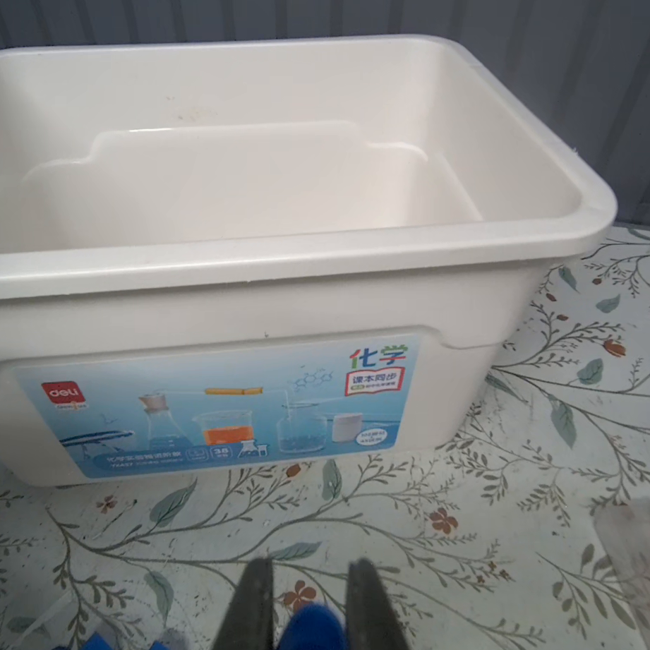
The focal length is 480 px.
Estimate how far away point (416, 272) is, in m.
0.18
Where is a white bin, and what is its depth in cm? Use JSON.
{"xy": [161, 305], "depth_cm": 18.2}
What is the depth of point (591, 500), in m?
0.28
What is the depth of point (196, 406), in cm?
23.4
